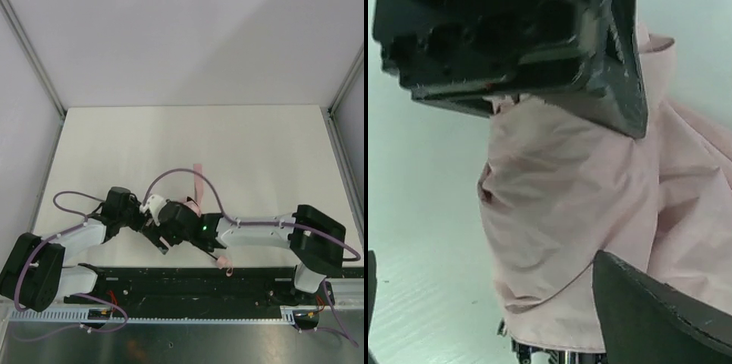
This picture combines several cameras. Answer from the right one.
What depth does the camera see the surface at (498,356) at? -> The range from the camera to the surface at (498,356) is 9.0 inches.
I need the depth offset of the surface at (574,318) relative to the surface at (591,57), please. -> In this image, the surface at (574,318) is behind the surface at (591,57) by roughly 2.7 inches.
Estimate the distance from the camera to the surface at (665,225). -> The surface at (665,225) is at a depth of 8.8 inches.
depth of the surface at (511,235) -> Relative to the camera, the surface at (511,235) sits at a depth of 7.5 inches.
What distance is the surface at (503,182) from the camera at? -> The surface at (503,182) sits 7.5 inches from the camera.
Can you tell how far the surface at (459,360) is from the camera? -> Measured from the camera, the surface at (459,360) is 8.8 inches away.
Measure the straight-line distance from the surface at (511,235) to the surface at (574,318). -> The distance separating the surface at (511,235) and the surface at (574,318) is roughly 1.8 inches.
